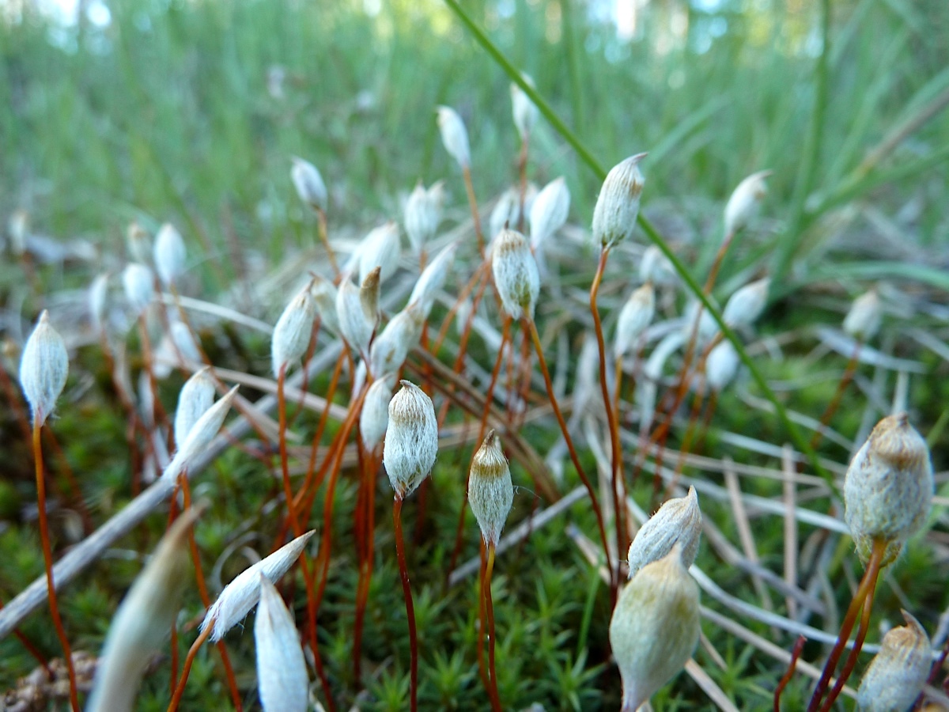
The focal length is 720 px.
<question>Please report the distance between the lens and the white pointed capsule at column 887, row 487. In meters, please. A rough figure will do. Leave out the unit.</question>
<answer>0.04</answer>
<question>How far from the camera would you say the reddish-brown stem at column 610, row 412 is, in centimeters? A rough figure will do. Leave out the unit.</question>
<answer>5</answer>
